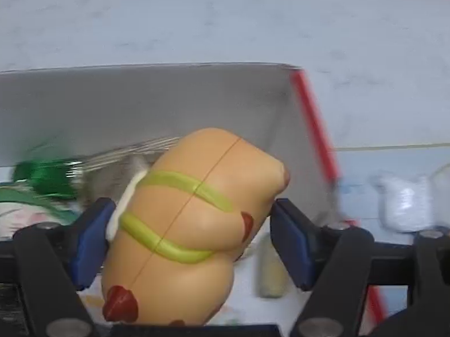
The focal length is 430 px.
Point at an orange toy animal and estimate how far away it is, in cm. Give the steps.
Position in the image: (206, 196)
Edges: (129, 205), (234, 260)
Apparent span = sqrt((234 - 129)^2 + (260 - 205)^2) = 119 px
Real span: about 3.6 cm
Depth = focal length * real span / apparent span = 430 * 3.6 / 119 = 13.0 cm
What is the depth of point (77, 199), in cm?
31.8
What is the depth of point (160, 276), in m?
0.114
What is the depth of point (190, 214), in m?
0.118
